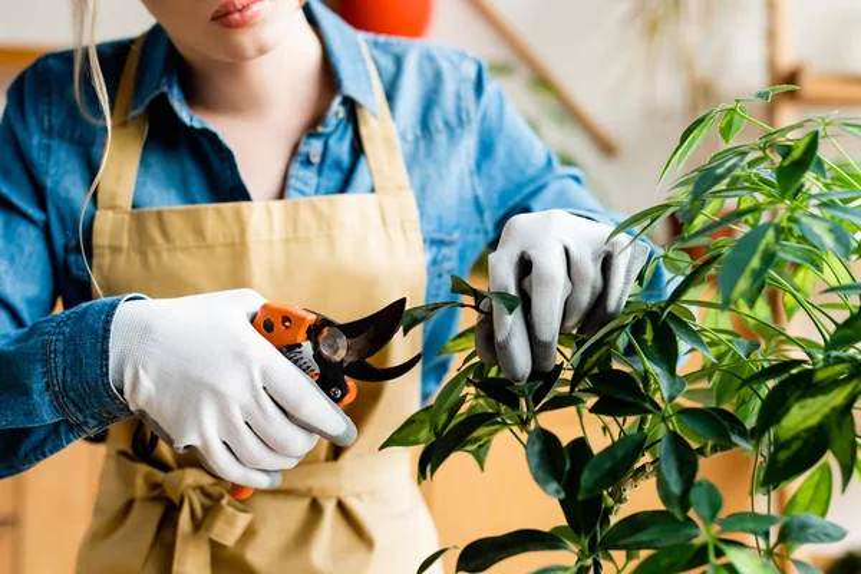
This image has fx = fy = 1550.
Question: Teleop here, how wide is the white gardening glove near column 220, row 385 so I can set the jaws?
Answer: 111 mm.

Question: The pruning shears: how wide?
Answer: 62 mm.

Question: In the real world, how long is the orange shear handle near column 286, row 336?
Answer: 126 mm.

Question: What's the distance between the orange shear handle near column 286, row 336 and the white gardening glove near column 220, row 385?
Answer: 52 mm.

